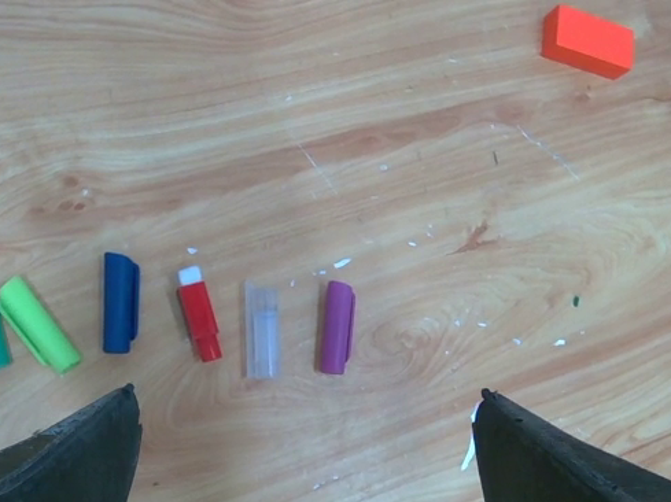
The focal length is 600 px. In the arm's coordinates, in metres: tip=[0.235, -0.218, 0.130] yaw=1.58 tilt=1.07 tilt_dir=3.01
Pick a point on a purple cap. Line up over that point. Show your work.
Purple cap: at (340, 298)
Spot straight below the gripper: (239, 414)
Offset right in the image: about 0.042 m
Offset up in the image: about 0.053 m
Image right, in the arm's axes = (cos(yaw), sin(yaw)) = (cos(1.58), sin(1.58)) = (-0.009, 1.000)
Image up, in the arm's axes = (-sin(yaw), cos(yaw)) = (-1.000, -0.009)
Move = offset right * image right + offset up * image up = 0.042 * (-0.009, 1.000) + 0.053 * (-1.000, -0.009) = (-0.053, 0.042) m
New position = tip + move = (0.235, -0.218) + (-0.053, 0.042) = (0.182, -0.176) m
Distance to move = sqrt((-0.053)^2 + 0.042^2) = 0.068 m
Lined up before moving (within 0.02 m)? 0.068 >= 0.02, so no
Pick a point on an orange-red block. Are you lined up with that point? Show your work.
Orange-red block: at (587, 41)
Spot straight below the gripper: (239, 414)
Offset right in the image: about 0.181 m
Offset up in the image: about 0.204 m
Image right, in the arm's axes = (cos(yaw), sin(yaw)) = (cos(1.58), sin(1.58)) = (-0.009, 1.000)
Image up, in the arm's axes = (-sin(yaw), cos(yaw)) = (-1.000, -0.009)
Move = offset right * image right + offset up * image up = 0.181 * (-0.009, 1.000) + 0.204 * (-1.000, -0.009) = (-0.206, 0.179) m
New position = tip + move = (0.235, -0.218) + (-0.206, 0.179) = (0.029, -0.039) m
Distance to move = sqrt((-0.206)^2 + 0.179^2) = 0.273 m
Lined up (within 0.02 m)? 0.273 >= 0.02, so no
